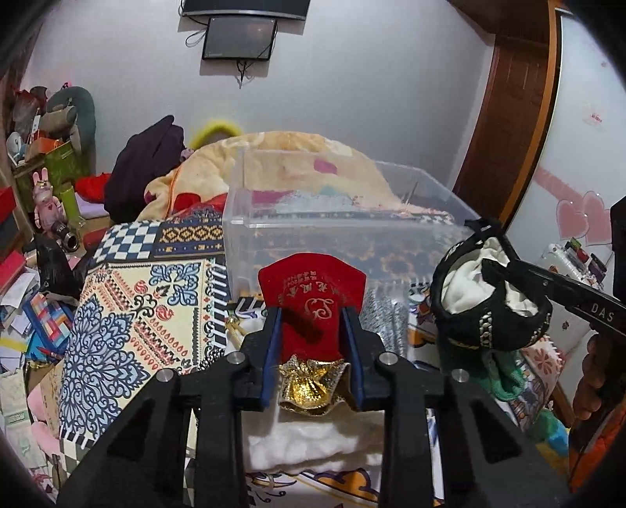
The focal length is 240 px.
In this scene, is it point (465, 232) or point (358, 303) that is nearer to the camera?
point (358, 303)

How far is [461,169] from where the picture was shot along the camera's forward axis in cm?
195.5

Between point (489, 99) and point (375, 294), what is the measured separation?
2472mm

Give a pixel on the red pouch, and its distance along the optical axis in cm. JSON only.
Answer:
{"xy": [313, 305], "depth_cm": 11.8}

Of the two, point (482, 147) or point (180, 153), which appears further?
point (482, 147)

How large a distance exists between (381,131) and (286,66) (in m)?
0.852

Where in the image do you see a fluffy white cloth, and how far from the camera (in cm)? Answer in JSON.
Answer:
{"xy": [313, 442], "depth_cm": 8.2}

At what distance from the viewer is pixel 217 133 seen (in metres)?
1.285

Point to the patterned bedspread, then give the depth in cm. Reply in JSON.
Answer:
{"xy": [129, 313], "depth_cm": 15.1}

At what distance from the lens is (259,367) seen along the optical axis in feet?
0.246

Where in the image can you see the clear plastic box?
[297, 238]

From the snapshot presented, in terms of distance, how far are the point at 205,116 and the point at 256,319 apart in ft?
4.854

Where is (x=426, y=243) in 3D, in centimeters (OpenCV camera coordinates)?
(9.6, -0.8, 18.9)

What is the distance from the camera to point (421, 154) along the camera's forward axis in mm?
1840

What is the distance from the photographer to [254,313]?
7.03 inches

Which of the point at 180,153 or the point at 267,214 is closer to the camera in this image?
the point at 267,214

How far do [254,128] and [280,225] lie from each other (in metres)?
1.474

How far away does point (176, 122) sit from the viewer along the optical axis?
3.746 ft

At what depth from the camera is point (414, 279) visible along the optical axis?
0.226 metres

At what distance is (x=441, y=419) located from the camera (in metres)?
0.056

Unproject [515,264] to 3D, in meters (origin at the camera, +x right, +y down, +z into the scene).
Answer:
(0.163, 0.010, 0.143)
